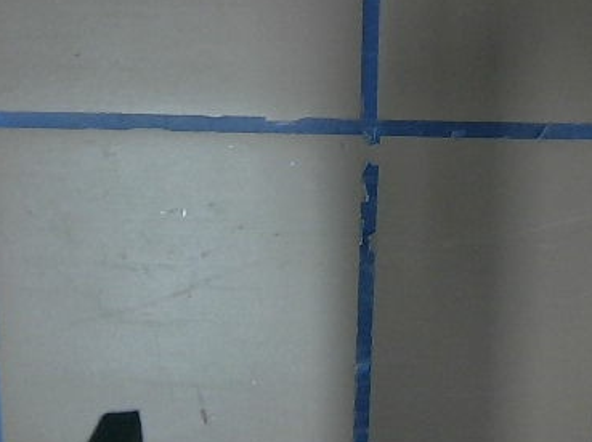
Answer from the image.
distance camera point (x=345, y=202)
Measure in centimeters. Reply in plain English.
The camera is 45.7 centimetres from point (x=345, y=202).
What's the distance from my viewpoint to point (x=196, y=263) (centimeters)? Reply in plain English.
Its depth is about 46.9 centimetres.
depth of point (x=292, y=369)
Measure in centimeters. Reply in plain English.
It's about 48.8 centimetres away.
Checking: how far is point (x=47, y=369) from point (x=71, y=42) (centimeters)? Reply in plain English.
About 21.1 centimetres apart.
Does point (x=47, y=369) fall at a range of less than 100 centimetres from the camera? (Y/N)
Y
Give me the depth of point (x=23, y=0). Measure in centimeters. Reply in plain English.
It's roughly 42.7 centimetres from the lens.
